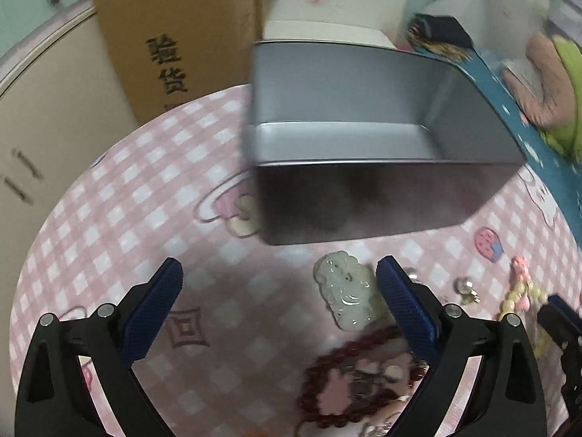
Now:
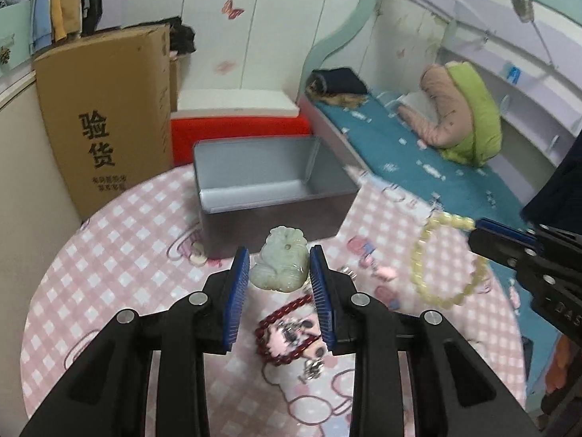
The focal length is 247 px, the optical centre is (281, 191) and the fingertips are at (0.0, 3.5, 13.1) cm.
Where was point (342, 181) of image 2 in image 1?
[496, 140]
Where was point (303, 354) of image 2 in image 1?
[369, 417]
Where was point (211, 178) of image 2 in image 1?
[279, 104]
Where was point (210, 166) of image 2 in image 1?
[280, 85]
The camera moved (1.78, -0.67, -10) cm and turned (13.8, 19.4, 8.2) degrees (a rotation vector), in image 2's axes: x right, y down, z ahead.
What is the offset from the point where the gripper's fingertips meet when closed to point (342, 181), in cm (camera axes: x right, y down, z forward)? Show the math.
In image 1: (496, 140)
Lens distortion: too large to triangulate
Estimated depth ≈ 24.4 cm
Right of the camera ≈ 6.2 cm
Down from the camera ≈ -1.1 cm
Offset = (right, down, depth) - fingertips = (6.2, -1.1, 24.4) - (0.0, 3.5, 13.1) = (6.2, -4.6, 11.3) cm
Between the fingers? no
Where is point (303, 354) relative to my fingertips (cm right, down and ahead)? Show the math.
In image 1: (369, 417)
Lens distortion: too large to triangulate
Estimated depth ≈ 16.1 cm
Right of the camera ≈ 1.7 cm
Down from the camera ≈ 12.6 cm
Offset = (right, down, depth) - fingertips = (1.7, 12.6, 16.1) - (0.0, 3.5, 13.1) = (1.7, 9.1, 3.0) cm
Between the fingers? no
